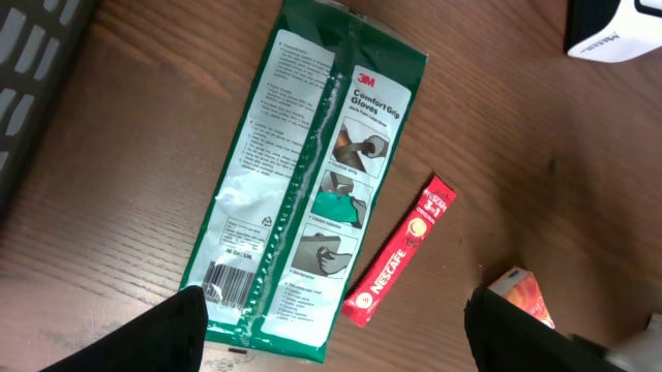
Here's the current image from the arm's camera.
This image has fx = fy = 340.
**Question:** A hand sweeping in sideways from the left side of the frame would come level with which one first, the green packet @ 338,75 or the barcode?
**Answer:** the barcode

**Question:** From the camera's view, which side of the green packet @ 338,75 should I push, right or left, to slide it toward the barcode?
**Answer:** right

